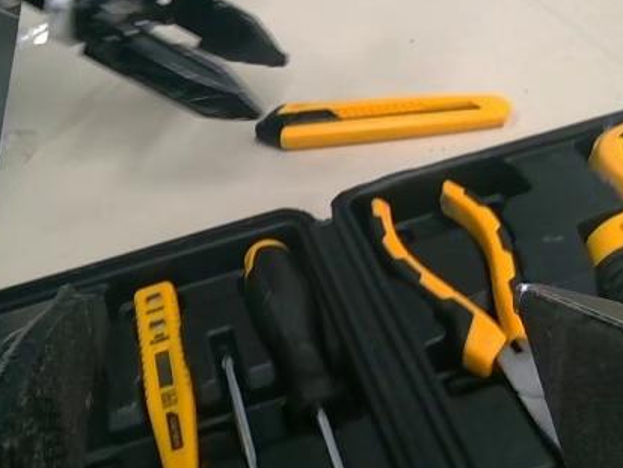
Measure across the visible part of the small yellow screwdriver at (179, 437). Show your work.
True size ~ 1.5 cm
Opposite edges: (155, 442), (197, 435)
Size in the image = sqrt((197 - 155)**2 + (442 - 435)**2) = 43 px
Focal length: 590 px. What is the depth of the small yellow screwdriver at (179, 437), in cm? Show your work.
Distance from the camera = focal length * true size / size in the image = 590 * 1.5 / 43 = 20.6 cm
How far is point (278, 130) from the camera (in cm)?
33.8
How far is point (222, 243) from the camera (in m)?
0.265
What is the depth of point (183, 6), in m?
0.338
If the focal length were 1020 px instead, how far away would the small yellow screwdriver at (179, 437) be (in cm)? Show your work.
Distance from the camera = focal length * true size / size in the image = 1020 * 1.5 / 43 = 35.6 cm
